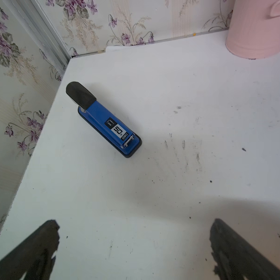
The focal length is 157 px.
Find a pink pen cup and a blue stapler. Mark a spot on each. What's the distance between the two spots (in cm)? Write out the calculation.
Pink pen cup: at (257, 29), depth ≈ 22.7 cm
Blue stapler: at (104, 121), depth ≈ 23.1 cm
Difference across the image ≈ 25.5 cm
Depth difference = 23.1 − 22.7 = 0.4 cm
Total distance = √(difference across the image² + depth difference²) = √(25.5² + 0.4²) = 25.5 cm
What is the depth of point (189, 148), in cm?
22.6
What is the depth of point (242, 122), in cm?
22.2
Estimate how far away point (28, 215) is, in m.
0.25
